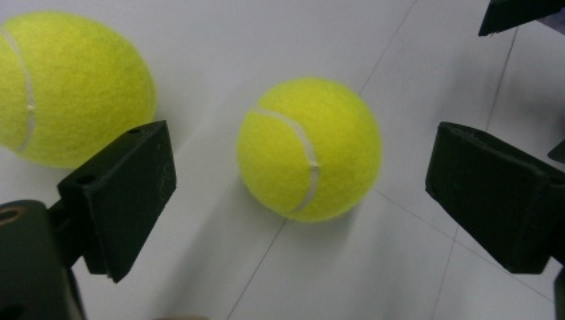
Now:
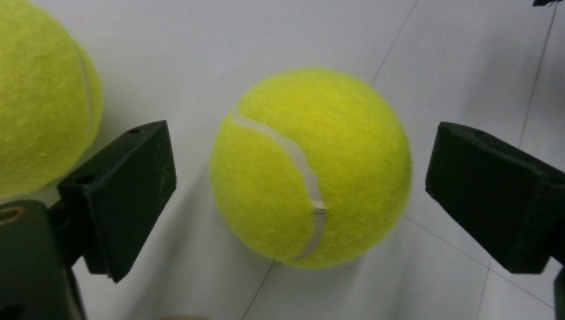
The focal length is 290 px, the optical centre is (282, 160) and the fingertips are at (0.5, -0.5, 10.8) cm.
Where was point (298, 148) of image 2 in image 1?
[300, 126]
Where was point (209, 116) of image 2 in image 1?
[231, 116]
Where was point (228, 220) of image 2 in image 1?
[250, 182]
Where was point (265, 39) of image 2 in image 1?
[275, 57]
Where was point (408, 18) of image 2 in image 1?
[390, 42]
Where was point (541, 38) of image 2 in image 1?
[501, 60]
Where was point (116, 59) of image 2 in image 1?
[160, 72]
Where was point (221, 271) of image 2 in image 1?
[241, 232]
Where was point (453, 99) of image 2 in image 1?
[427, 107]
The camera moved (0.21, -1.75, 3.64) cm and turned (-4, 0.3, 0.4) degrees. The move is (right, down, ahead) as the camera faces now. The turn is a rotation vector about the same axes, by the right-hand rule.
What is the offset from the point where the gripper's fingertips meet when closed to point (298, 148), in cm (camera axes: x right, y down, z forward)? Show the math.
Match in image 1: (300, 126)
Lens distortion: small
Corrected for the turn = (300, 126) rotated by (4, -0.3, -0.4) degrees = (298, 105)
Parallax in y = 105 - 148 = -43 px
Pixels from centre = 105 - 160 = -55 px
Depth = (focal length · move down - pixels from centre · move ahead) / parallax = (290 · (-1.75) - (-55) · 3.64) / (-43) = (-507.5 - (-200.2)) / (-43) = -307.3 / (-43) = 7.1 cm
Right of the camera = (x - centre x) · depth / focal length = (298 - 282) · 7.1 / 290 = 0.4 cm
Down from the camera = (y - centre y) · depth / focal length = (148 - 160) · 7.1 / 290 = -0.3 cm
Offset = (right, down, depth) - fingertips = (0.4, -0.3, 7.1) - (0.5, -0.5, 10.8) = (-0.1, 0.2, -3.7) cm
Would the fingertips close on that exact spot? maybe
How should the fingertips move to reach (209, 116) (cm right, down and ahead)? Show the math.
Match in image 1: (231, 116)
Lens distortion: small
Corrected for the turn = (231, 116) rotated by (4, -0.3, -0.4) degrees = (228, 95)
Parallax in y = 95 - 116 = -21 px
Pixels from centre = 95 - 160 = -65 px
Depth = (focal length · move down - pixels from centre · move ahead) / parallax = (290 · (-1.75) - (-65) · 3.64) / (-21) = (-507.5 - (-236.6)) / (-21) = -270.9 / (-21) = 12.9 cm
Right of the camera = (x - centre x) · depth / focal length = (209 - 282) · 12.9 / 290 = -3.2 cm
Down from the camera = (y - centre y) · depth / focal length = (116 - 160) · 12.9 / 290 = -2.0 cm
Offset = (right, down, depth) - fingertips = (-3.2, -2.0, 12.9) - (0.5, -0.5, 10.8) = (-3.7, -1.5, 2.1) cm
Would the fingertips close on that exact spot? no
